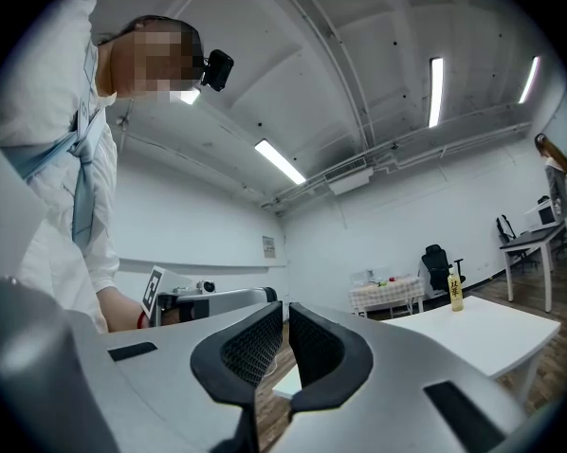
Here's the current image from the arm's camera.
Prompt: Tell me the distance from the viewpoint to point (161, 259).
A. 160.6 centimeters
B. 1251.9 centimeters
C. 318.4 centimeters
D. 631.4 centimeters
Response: A.

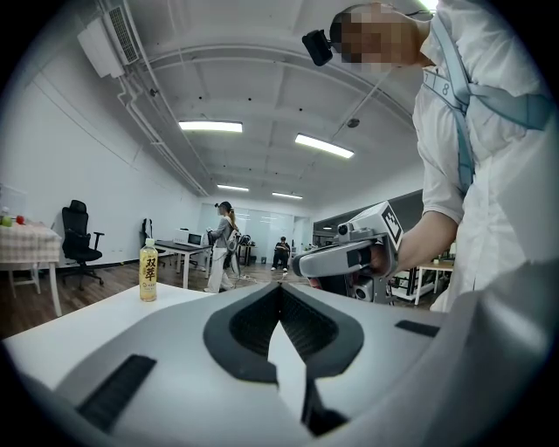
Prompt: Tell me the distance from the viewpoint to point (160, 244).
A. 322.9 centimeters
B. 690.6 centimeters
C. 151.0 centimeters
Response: C.

